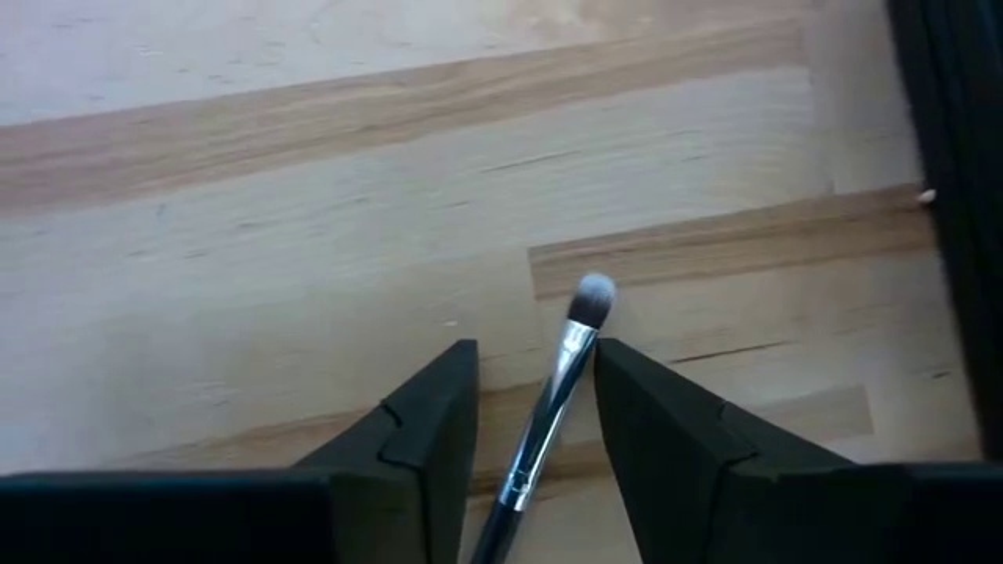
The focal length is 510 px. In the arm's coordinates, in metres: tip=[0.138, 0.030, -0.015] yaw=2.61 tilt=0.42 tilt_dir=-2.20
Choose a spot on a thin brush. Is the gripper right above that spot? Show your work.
Thin brush: at (552, 390)
Where the gripper would land: (545, 363)
Error right in the image ≈ 0.001 m
Error up in the image ≈ -0.006 m
Image right, in the arm's axes = (cos(yaw), sin(yaw)) = (cos(2.61), sin(2.61)) = (-0.862, 0.507)
Image up, in the arm's axes = (-sin(yaw), cos(yaw)) = (-0.507, -0.862)
Move = error right · image right + error up · image up = 0.001 · (-0.862, 0.507) + (-0.006) · (-0.507, -0.862) = (0.002, 0.006) m
Goal = tip + move = (0.138, 0.030) + (0.002, 0.006) = (0.140, 0.036) m
Length of the move = √(0.002² + 0.006²) = 0.006 m
Lined up (within 0.02 m)? 0.006 < 0.02, so yes
